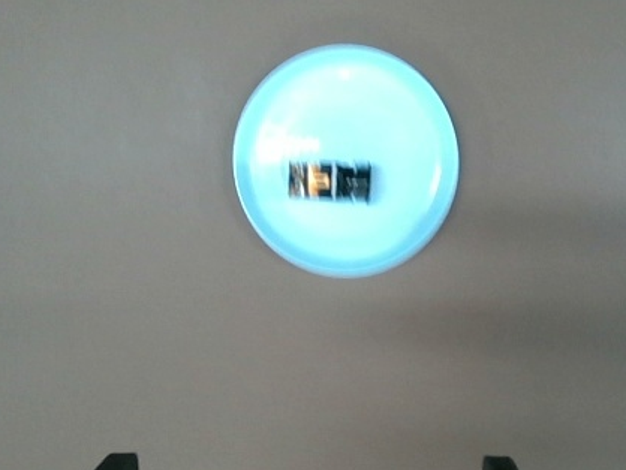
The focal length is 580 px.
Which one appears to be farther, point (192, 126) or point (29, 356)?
point (29, 356)

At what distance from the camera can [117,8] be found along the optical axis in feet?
1.657

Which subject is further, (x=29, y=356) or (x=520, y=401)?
(x=29, y=356)

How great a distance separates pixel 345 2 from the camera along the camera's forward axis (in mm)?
488

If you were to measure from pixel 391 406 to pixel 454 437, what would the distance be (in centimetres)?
6.5

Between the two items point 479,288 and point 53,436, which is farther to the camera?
point 53,436

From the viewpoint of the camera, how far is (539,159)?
0.484 meters

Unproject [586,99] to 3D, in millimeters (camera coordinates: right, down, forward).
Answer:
(228, -113, 476)

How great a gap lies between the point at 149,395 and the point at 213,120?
25.6 cm

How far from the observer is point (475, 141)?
488 millimetres

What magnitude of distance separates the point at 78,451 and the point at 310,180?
34.0 centimetres

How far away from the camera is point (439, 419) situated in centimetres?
51.4

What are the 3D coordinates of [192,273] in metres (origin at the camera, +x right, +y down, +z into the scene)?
(-0.106, 0.035, 0.521)

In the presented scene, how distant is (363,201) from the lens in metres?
0.482

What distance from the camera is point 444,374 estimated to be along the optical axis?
1.671 feet

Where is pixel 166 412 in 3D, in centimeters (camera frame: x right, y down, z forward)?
(-13.4, 16.5, 53.6)

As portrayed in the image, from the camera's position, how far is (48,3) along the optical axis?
51.0cm

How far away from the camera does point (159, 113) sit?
1.674 ft

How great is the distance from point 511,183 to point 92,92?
1.202ft

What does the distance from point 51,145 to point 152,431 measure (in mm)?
272

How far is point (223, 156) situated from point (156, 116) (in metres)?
0.067
